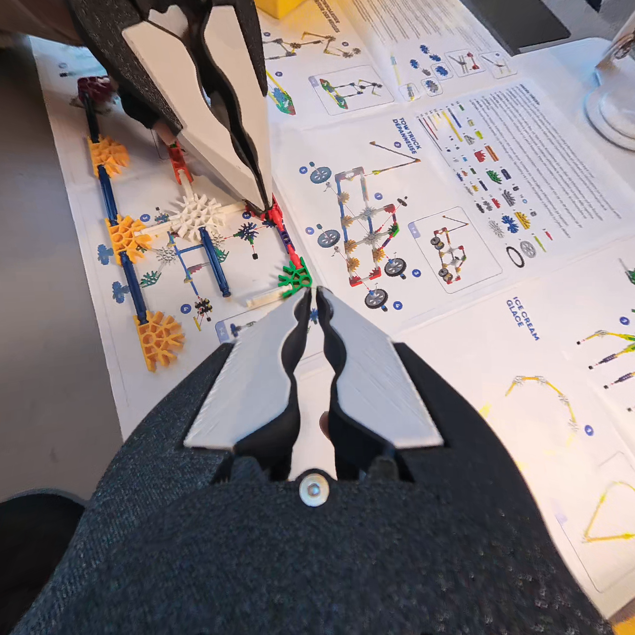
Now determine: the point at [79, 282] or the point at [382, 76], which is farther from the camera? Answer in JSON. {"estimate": "point at [382, 76]"}
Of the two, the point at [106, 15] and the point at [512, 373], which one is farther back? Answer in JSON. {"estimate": "point at [512, 373]"}
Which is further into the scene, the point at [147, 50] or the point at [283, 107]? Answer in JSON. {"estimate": "point at [283, 107]"}
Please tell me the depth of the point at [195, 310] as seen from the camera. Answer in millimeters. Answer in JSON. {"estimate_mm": 179}
